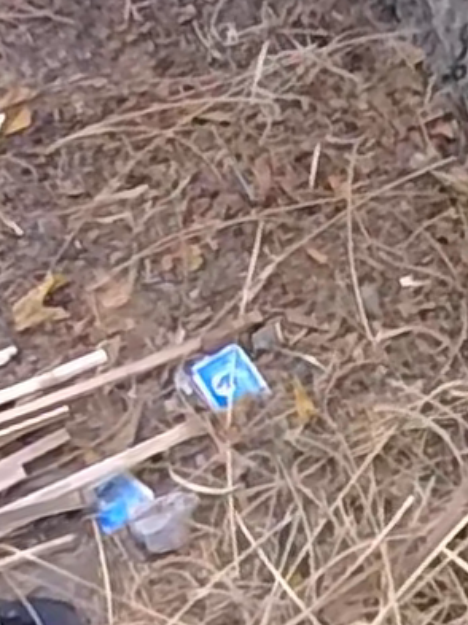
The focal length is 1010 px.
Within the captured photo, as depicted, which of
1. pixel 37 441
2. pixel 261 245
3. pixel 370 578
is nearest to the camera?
pixel 370 578

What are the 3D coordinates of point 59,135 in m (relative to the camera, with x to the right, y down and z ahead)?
(-0.200, -0.201, 1.187)

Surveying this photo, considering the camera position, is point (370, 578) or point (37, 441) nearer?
point (370, 578)

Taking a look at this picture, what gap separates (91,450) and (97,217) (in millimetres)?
271

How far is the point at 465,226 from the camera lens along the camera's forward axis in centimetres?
111.6

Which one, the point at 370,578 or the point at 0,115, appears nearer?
the point at 370,578

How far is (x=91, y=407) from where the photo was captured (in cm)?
101.8

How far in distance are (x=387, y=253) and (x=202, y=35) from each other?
0.36m

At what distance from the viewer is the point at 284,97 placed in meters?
1.18

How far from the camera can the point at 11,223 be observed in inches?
44.42

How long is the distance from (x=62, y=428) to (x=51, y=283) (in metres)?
0.17

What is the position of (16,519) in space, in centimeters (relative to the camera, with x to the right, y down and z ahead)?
(-20.2, 19.2, 93.3)

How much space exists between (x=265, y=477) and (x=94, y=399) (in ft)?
0.63

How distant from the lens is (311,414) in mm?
997

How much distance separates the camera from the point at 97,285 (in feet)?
3.56

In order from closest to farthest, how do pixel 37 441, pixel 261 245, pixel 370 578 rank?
pixel 370 578 → pixel 37 441 → pixel 261 245

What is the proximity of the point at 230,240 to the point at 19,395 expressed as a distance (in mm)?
278

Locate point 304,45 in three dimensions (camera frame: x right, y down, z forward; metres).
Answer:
(0.082, -0.307, 1.198)

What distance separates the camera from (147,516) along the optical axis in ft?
3.06

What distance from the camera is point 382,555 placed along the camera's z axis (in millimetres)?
865

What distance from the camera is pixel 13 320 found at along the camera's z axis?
3.472ft

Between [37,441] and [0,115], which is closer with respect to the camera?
[37,441]

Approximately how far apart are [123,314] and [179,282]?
6.8 cm
